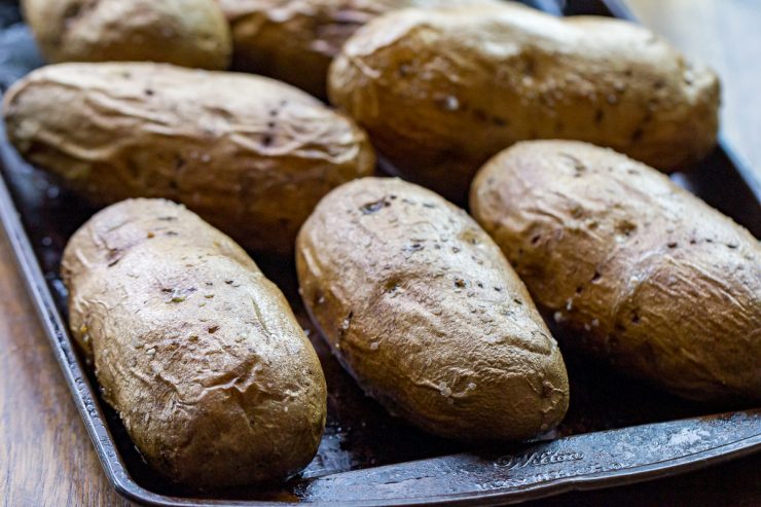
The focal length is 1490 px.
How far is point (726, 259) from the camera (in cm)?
44.1
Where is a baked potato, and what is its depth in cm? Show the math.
Location: (189, 143)
Edges: (4, 109), (371, 171)
Apparent size = sqrt((371 - 4)^2 + (171 - 109)^2) = 372 px
Actual size: about 12.3 cm
Depth = focal length * actual size / apparent size = 1490 * 12.3 / 372 = 49.3 cm
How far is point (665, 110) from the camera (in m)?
0.519
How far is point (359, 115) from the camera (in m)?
0.515
